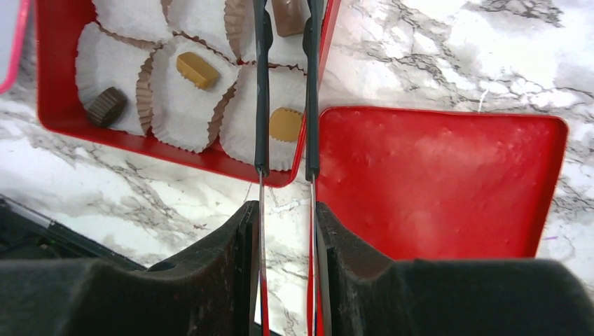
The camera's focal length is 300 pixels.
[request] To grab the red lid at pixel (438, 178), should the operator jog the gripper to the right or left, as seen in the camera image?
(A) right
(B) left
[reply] A
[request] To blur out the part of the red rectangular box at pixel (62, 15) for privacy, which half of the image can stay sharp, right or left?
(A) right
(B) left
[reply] A
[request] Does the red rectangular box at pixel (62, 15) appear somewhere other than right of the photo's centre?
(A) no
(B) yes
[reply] B
